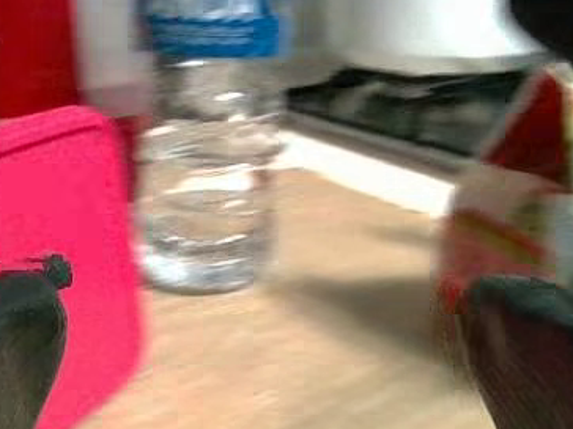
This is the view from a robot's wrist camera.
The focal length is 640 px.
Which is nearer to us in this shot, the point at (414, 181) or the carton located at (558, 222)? The carton located at (558, 222).
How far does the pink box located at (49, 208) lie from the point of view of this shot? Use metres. ~0.157 m.
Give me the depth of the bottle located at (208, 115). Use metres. ~0.228 m.
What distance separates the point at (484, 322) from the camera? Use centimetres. ~9.7 cm.
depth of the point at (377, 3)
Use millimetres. ~479 mm.
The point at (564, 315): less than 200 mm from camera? Yes.
